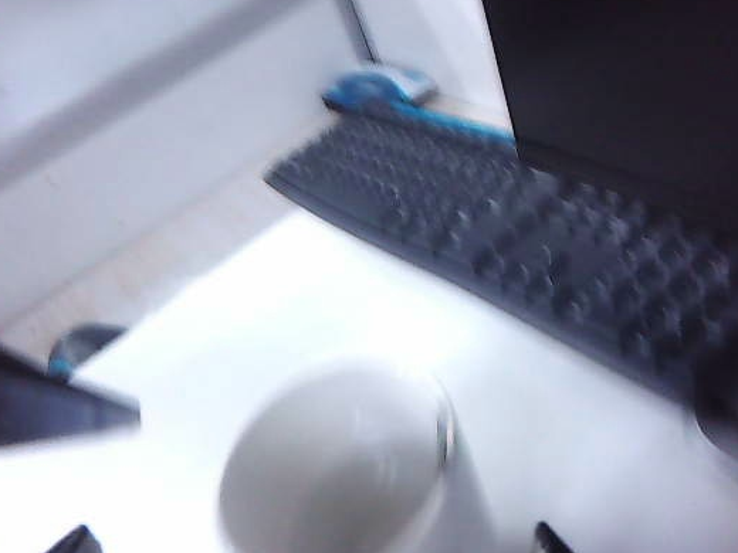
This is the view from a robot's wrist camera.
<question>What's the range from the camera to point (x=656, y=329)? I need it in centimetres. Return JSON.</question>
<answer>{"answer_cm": 31.6}</answer>
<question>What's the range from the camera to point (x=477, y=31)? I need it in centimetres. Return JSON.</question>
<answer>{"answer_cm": 63.0}</answer>
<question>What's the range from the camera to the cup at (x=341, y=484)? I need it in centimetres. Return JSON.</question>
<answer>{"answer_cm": 26.4}</answer>
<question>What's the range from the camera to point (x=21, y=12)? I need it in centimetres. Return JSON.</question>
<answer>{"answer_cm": 64.9}</answer>
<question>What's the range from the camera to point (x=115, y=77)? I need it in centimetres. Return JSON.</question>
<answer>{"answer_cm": 71.0}</answer>
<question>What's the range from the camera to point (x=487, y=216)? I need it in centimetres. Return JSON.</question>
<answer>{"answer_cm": 43.4}</answer>
